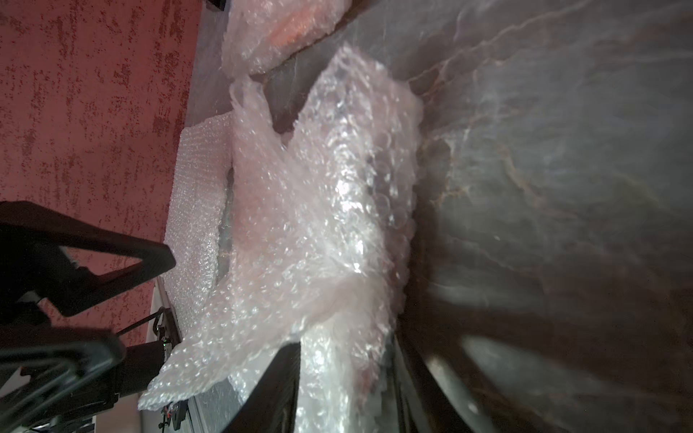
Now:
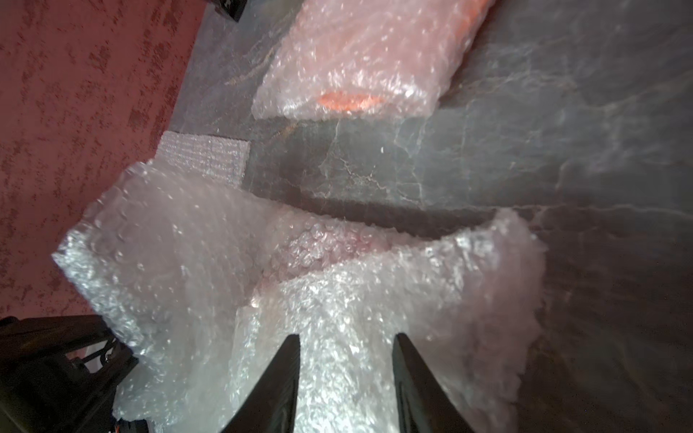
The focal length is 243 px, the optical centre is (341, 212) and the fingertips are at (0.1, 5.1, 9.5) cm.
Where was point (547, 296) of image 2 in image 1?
[452, 140]
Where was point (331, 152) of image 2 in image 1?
[292, 90]
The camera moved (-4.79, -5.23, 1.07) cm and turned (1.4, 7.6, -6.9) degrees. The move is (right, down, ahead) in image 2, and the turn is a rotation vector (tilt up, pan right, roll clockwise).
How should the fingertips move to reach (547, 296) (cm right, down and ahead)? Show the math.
Same point in image 1: (452, 140)
Lens distortion: small
Without the rotation = (452, 140) rotated by (-1.4, -7.6, 6.9) degrees = (421, 161)
Shift in y = 161 - 296 = -135 px
Pixels from centre = 161 - 212 = -51 px
Depth = (focal length × move down - pixels from centre × move ahead) / shift = (243 × (-5.23) - (-51) × 1.07) / (-135) = (-1270.89 - (-54.57)) / (-135) = -1216.32 / (-135) = 9.0 cm
Right of the camera ≈ 7.7 cm
Down from the camera ≈ 2.9 cm
Offset = (right, down, depth) - fingertips = (7.7, 2.9, 9.0) - (0.1, 5.1, 9.5) = (7.6, -2.2, -0.5) cm
Would the fingertips close on that exact spot? no
